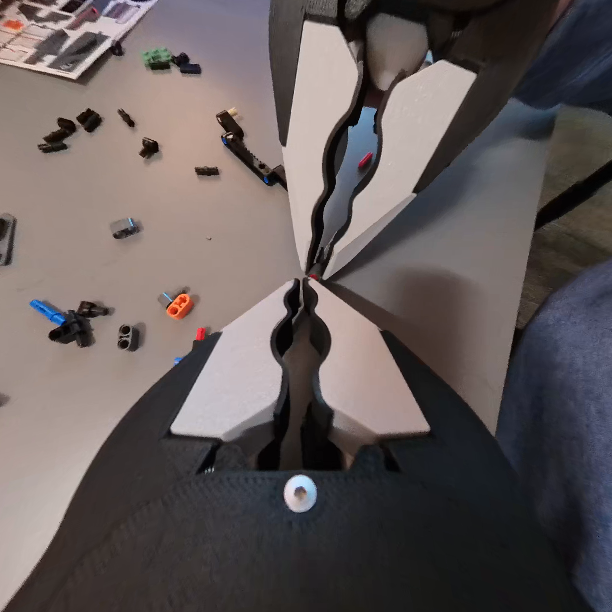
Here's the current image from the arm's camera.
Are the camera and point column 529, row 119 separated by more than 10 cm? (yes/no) yes
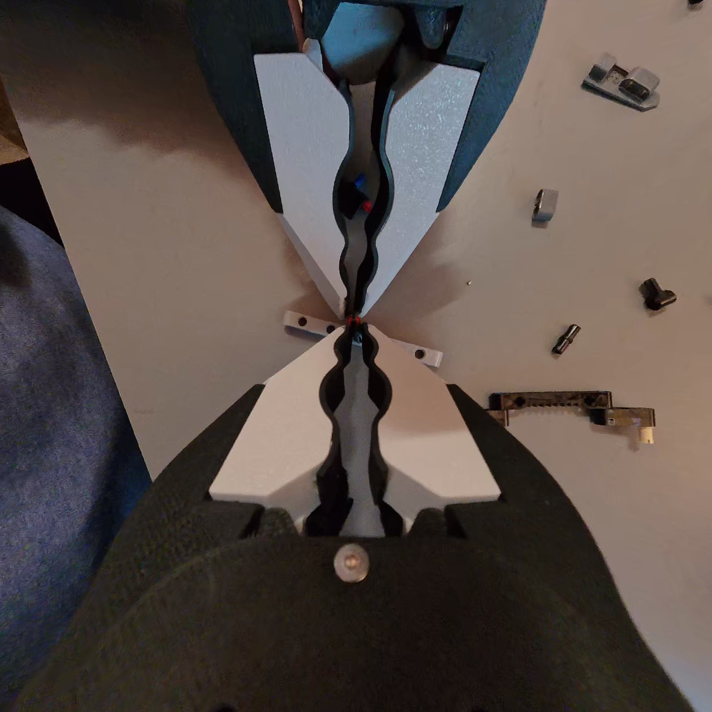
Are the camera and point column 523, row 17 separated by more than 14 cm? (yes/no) no
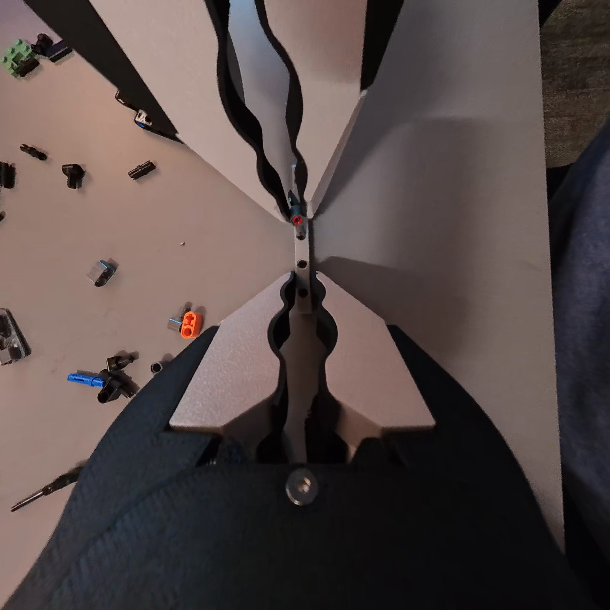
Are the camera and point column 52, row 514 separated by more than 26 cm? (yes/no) no
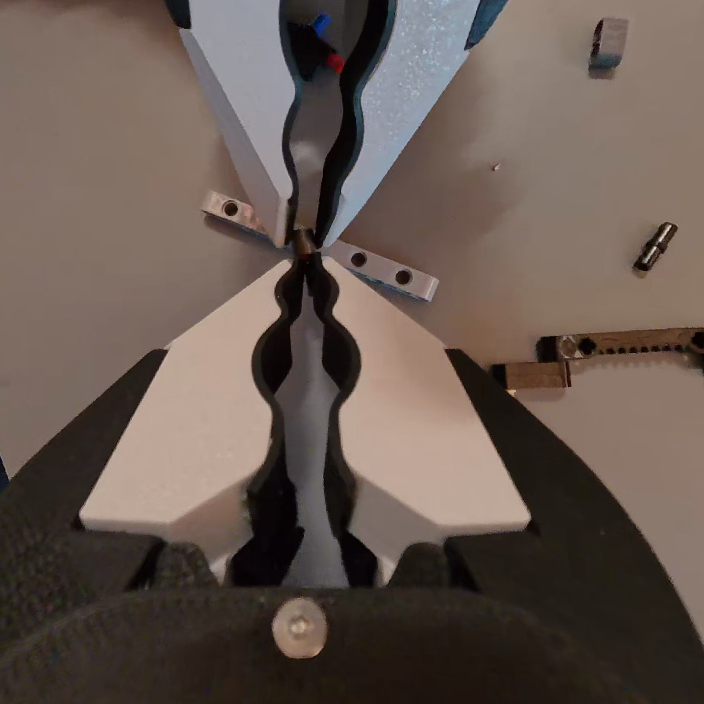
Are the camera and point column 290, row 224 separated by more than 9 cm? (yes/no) yes
